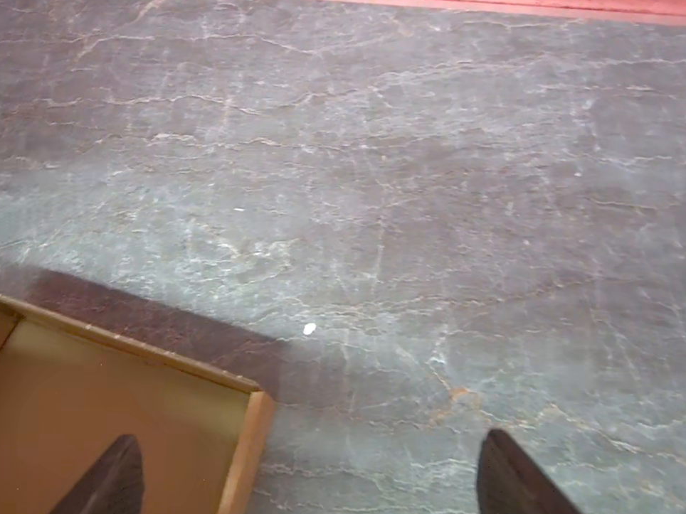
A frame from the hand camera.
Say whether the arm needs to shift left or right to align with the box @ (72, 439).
left
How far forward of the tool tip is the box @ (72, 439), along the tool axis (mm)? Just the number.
138
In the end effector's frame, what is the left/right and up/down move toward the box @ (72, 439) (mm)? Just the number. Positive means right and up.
(-139, -174)
